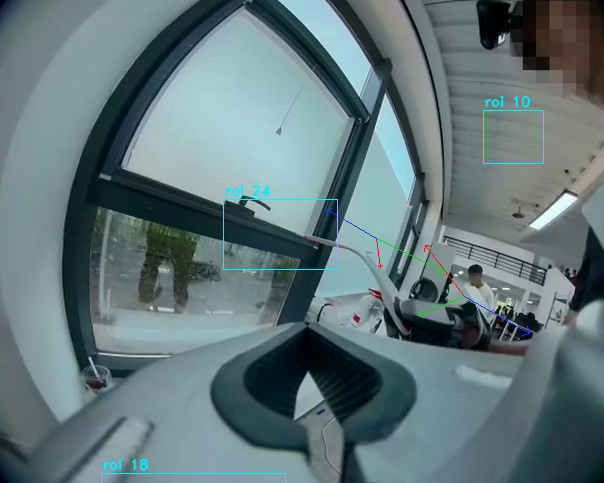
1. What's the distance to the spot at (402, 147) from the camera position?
1.53 m.
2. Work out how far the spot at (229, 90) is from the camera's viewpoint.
0.42 m.
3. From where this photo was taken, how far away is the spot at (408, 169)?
1.85 m.
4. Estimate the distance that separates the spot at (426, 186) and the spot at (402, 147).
1.32 m.
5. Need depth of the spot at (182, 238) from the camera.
0.50 m.
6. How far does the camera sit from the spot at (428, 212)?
2.82 m.
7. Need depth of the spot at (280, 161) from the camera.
0.64 m.
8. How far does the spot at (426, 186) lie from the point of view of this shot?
2.37 m.
